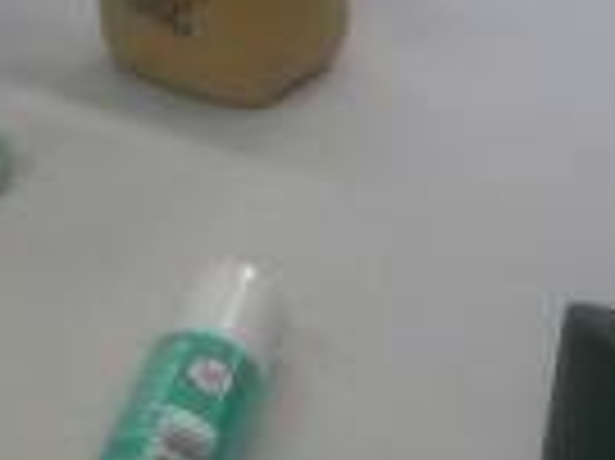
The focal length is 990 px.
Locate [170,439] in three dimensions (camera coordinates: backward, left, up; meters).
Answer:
(-0.182, 0.026, -0.039)

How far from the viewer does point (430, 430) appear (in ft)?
0.734

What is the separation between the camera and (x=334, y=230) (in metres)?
0.282

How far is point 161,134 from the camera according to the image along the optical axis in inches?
12.62

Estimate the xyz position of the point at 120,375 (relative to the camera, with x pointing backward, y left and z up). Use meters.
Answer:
(-0.231, 0.044, -0.035)

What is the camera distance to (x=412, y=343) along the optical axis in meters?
0.246

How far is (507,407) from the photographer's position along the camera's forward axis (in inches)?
9.10

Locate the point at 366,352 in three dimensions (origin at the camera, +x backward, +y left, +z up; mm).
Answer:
(-243, -13, -30)

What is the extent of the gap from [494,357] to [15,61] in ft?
0.693

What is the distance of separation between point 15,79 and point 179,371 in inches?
7.44

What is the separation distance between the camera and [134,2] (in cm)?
32.5

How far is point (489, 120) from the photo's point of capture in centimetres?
33.3

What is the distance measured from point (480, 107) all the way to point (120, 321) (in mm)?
151

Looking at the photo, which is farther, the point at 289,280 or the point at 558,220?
the point at 558,220

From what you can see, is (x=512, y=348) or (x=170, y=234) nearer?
(x=512, y=348)

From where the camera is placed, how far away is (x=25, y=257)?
0.265m

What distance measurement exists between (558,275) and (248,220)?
82 mm

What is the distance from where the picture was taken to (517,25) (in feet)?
1.282

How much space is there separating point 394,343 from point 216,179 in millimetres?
84

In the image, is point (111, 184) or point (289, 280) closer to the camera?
point (289, 280)

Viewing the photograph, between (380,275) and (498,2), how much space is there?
0.584 feet
